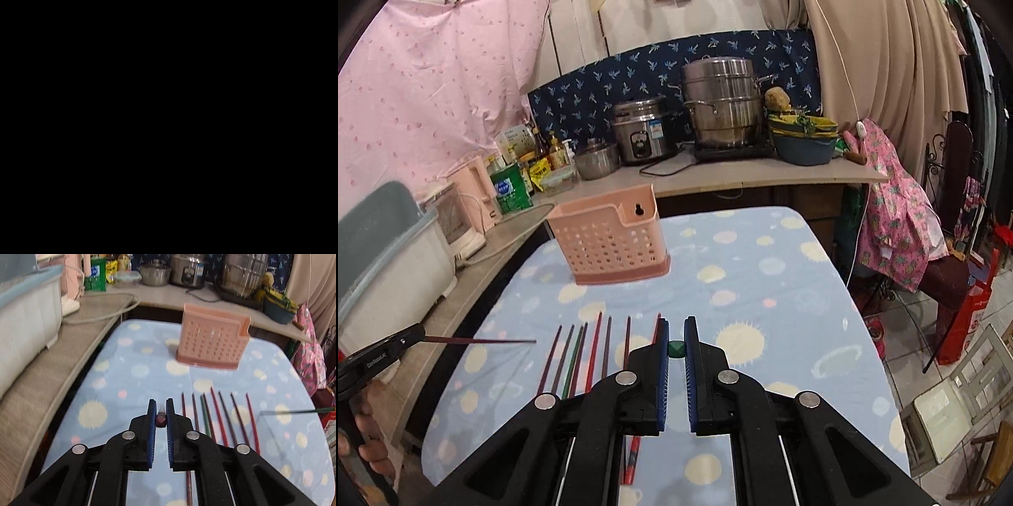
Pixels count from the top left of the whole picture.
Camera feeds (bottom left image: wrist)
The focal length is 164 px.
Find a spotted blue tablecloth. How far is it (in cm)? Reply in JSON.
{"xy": [133, 374], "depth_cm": 38.8}
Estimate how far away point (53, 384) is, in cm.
25.8
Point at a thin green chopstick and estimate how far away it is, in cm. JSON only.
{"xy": [293, 412], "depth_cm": 32.0}
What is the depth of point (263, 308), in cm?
81.6
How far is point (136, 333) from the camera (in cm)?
53.4
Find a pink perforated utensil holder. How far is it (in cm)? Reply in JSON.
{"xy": [213, 342], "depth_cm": 38.9}
